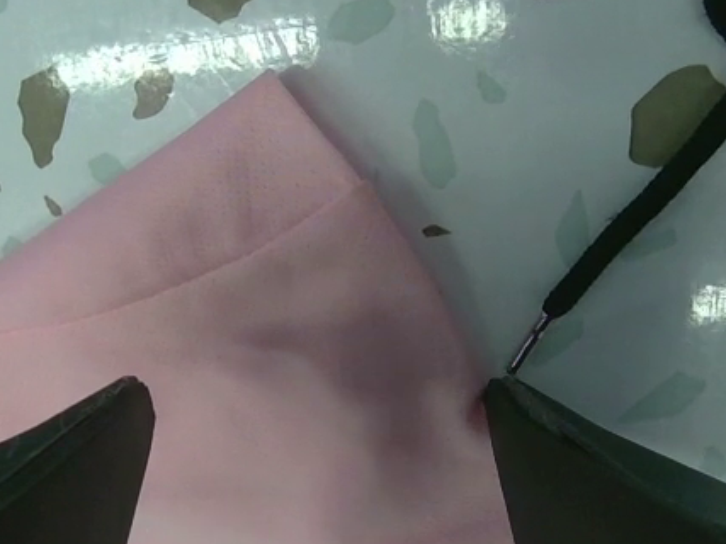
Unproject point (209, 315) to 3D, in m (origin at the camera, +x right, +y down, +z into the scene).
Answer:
(-0.039, 0.011, 0.168)

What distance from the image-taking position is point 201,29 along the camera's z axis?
14.5 cm

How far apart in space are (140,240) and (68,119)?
1.32 inches

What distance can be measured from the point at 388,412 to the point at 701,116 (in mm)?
91

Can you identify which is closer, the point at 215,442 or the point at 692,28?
the point at 692,28

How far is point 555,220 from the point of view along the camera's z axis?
13.8cm

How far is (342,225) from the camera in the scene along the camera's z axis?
0.494 ft

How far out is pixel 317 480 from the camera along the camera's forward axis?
0.18 metres

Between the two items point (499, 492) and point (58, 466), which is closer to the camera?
point (58, 466)

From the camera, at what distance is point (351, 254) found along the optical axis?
152 millimetres

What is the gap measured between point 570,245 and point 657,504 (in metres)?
0.07

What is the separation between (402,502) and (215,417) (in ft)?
0.18

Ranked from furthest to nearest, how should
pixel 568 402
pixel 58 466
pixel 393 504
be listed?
1. pixel 393 504
2. pixel 568 402
3. pixel 58 466

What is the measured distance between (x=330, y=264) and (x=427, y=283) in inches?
0.89

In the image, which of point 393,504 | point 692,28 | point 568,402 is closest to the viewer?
point 692,28

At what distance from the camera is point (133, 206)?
16.4 cm

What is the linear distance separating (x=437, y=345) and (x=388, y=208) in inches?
1.32

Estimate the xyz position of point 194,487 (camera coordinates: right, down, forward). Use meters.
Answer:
(-0.049, 0.063, 0.189)

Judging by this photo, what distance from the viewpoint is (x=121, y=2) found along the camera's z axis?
14.7 centimetres

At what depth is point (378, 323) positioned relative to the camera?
15.6 cm

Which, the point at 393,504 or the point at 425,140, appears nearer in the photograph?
the point at 425,140

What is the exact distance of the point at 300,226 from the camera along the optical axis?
15.3 cm

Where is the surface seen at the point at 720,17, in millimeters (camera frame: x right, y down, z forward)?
(59, -42, 116)
